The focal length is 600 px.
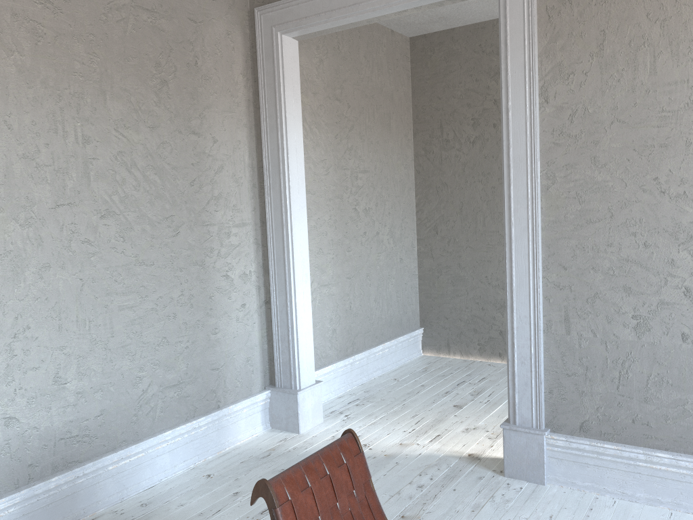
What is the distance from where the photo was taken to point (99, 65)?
3238mm

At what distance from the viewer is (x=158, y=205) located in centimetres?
356

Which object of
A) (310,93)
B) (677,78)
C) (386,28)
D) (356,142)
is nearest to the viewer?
(677,78)

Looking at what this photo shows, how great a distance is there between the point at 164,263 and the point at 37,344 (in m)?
0.85

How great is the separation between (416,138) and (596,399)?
12.1 feet

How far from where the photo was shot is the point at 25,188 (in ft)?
9.55

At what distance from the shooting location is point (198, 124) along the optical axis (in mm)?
3821

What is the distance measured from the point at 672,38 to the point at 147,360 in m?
3.26

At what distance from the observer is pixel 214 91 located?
393 centimetres

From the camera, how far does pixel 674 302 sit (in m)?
2.93

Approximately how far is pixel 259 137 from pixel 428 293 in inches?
109

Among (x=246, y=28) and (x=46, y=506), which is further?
(x=246, y=28)

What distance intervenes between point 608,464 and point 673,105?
184 centimetres

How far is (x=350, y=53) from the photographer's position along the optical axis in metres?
5.25

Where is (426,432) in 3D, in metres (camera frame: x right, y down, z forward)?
(0.37, 1.20, 4.16)

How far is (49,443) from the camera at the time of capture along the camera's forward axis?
3.03 metres

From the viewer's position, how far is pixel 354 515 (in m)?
2.14

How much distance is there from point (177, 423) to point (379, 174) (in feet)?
9.77

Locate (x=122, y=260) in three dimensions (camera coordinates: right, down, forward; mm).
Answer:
(-1404, 2, 3364)

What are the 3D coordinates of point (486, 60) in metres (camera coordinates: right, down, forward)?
(1.09, -1.91, 5.73)

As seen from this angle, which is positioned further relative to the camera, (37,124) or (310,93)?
(310,93)

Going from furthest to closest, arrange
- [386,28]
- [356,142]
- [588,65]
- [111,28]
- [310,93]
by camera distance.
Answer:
1. [386,28]
2. [356,142]
3. [310,93]
4. [111,28]
5. [588,65]

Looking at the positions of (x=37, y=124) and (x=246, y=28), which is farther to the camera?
(x=246, y=28)
